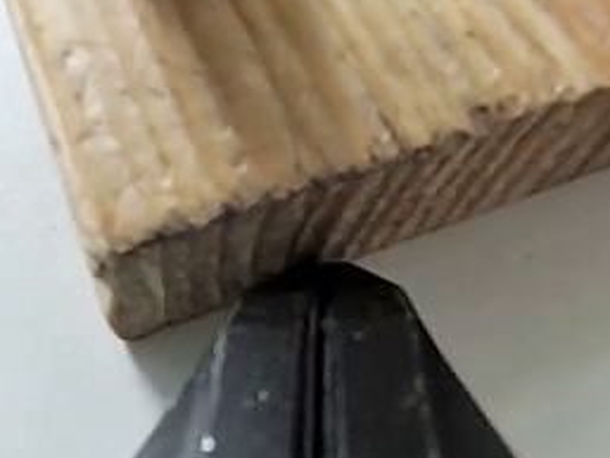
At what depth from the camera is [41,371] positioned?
92 millimetres

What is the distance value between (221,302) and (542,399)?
44 millimetres

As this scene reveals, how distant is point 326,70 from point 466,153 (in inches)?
0.74

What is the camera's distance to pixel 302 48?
0.270 ft

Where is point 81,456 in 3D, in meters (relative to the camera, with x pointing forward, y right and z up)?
(0.089, -0.027, -0.028)

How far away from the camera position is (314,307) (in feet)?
0.27

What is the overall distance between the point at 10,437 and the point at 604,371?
76 millimetres

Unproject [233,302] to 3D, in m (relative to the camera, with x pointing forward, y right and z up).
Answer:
(0.094, -0.009, -0.010)

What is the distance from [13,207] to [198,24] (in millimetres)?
39

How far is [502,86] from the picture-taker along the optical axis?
81 millimetres

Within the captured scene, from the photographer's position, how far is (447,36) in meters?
0.08

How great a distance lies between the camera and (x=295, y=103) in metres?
0.08

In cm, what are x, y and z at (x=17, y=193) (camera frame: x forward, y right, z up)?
(10.1, -3.9, 0.5)

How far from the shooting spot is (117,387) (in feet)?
0.30

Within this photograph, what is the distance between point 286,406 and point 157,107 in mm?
35

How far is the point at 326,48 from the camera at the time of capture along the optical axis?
0.08 metres

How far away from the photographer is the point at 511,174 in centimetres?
9.5
